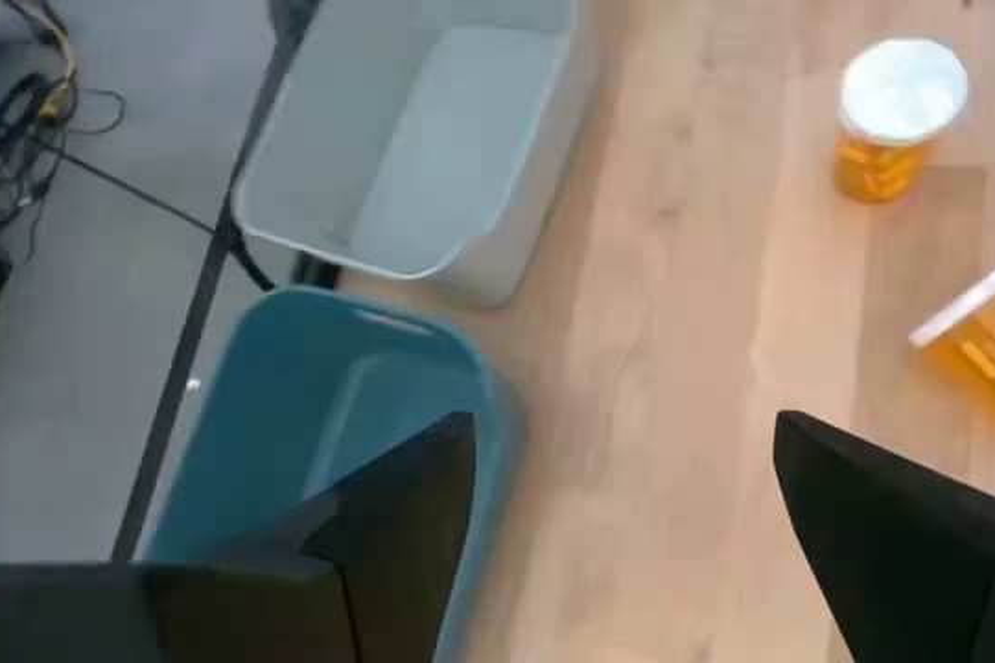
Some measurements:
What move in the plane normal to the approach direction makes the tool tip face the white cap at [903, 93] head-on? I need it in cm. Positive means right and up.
11.8, 6.6
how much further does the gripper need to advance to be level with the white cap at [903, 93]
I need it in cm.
15.4
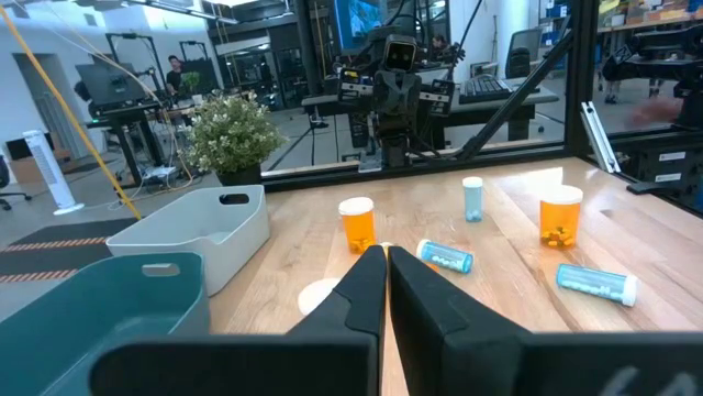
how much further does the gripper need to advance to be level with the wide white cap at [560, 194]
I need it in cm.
28.5
